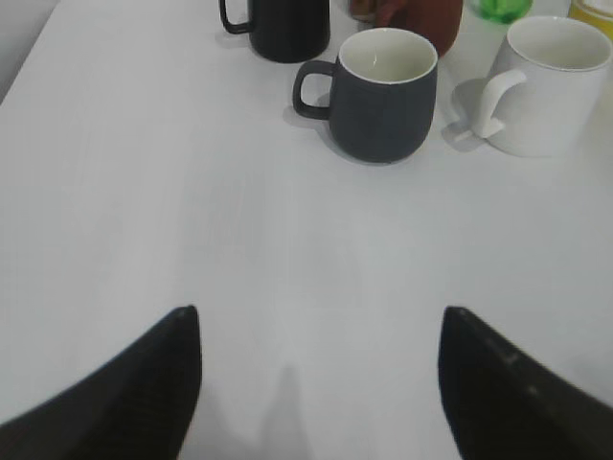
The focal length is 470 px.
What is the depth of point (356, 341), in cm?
29.9
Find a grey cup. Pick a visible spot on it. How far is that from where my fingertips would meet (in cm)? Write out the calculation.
Where the fingertips would meet: pixel (315, 338), depth: about 12.0 cm
Grey cup: pixel (378, 91), depth: about 34.7 cm
Forward = object depth - fingertip depth = 34.7 - 12.0 = 22.7 cm
Right of the fingertips: about 5.1 cm
Down from the fingertips: about -12.2 cm
Total distance = sqrt(forward^2 + right^2 + down^2) = sqrt(22.7^2 + 5.1^2 + (-12.2)^2) = 26.3 cm
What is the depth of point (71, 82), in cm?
49.0
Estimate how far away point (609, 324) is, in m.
0.30
